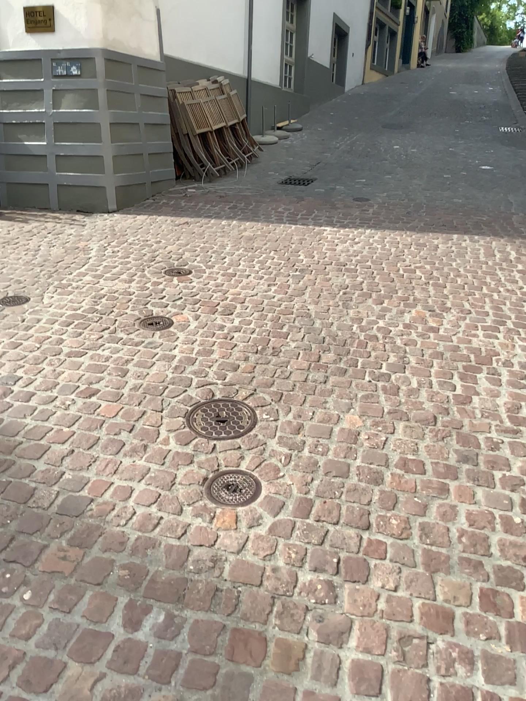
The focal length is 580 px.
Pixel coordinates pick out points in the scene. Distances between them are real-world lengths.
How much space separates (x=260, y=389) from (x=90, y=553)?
3.63 ft

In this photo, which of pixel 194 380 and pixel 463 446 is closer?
pixel 463 446

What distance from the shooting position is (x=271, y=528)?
191cm

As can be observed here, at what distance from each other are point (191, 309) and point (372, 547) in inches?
75.3

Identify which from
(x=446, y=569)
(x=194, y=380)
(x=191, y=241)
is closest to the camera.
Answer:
(x=446, y=569)

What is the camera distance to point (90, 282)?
372 centimetres

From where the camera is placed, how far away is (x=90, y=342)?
297cm

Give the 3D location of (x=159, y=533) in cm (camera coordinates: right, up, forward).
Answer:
(-33, -62, 187)

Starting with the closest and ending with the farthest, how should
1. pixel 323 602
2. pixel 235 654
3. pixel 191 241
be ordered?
pixel 235 654 < pixel 323 602 < pixel 191 241

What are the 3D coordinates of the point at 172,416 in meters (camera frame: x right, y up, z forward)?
(-0.38, -0.31, 2.45)

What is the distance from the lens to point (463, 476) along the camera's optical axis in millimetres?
2164

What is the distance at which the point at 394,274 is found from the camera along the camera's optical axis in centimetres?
403

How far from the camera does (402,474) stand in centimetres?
217

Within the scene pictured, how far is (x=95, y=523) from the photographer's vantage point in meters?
1.90

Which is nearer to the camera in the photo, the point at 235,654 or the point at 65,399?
the point at 235,654

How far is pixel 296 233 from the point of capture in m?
4.95

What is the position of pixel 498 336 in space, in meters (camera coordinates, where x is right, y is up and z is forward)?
(1.30, 0.03, 3.19)

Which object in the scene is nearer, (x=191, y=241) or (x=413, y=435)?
(x=413, y=435)

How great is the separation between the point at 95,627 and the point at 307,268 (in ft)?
9.61

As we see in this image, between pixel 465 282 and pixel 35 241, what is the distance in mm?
3268

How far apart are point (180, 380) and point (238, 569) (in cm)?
111

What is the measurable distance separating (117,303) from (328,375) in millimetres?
1375

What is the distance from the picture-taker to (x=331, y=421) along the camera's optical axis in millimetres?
2451
